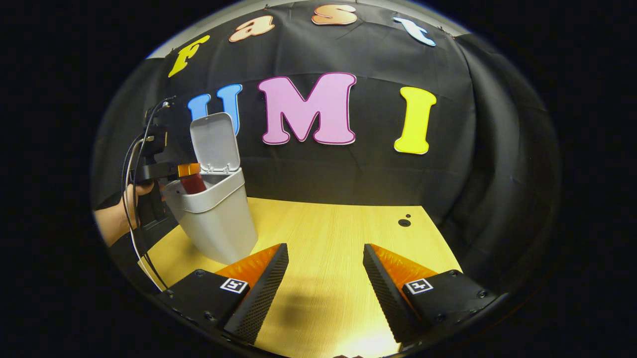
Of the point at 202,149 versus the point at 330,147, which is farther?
the point at 330,147

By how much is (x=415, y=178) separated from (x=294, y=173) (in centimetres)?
52.5

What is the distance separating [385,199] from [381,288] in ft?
2.159

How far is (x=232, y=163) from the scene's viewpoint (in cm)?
41.0

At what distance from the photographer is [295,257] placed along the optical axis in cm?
43.6

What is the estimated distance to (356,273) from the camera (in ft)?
1.236

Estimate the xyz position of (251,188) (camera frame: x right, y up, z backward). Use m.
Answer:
(-0.351, -0.024, -0.741)

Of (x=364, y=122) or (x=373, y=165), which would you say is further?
(x=373, y=165)

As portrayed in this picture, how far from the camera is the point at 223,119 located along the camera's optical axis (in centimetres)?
33.7

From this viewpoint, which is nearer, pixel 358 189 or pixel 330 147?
pixel 330 147

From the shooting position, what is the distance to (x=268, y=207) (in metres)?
0.707

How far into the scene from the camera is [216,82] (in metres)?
0.429

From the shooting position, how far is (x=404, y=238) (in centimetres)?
50.1

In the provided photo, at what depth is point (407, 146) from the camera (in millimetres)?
530

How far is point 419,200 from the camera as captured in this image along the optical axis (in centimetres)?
67.0

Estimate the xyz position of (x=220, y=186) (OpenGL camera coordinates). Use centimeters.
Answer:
(-23.3, -0.7, -31.5)

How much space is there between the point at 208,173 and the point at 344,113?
0.513 metres

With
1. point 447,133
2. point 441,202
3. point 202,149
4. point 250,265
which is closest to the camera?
point 250,265

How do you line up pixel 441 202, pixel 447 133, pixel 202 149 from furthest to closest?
1. pixel 441 202
2. pixel 447 133
3. pixel 202 149

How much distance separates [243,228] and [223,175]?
0.193 meters

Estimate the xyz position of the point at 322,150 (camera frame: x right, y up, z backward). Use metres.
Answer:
(0.006, 0.139, -0.577)

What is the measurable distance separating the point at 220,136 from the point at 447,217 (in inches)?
43.57

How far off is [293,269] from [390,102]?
688 mm
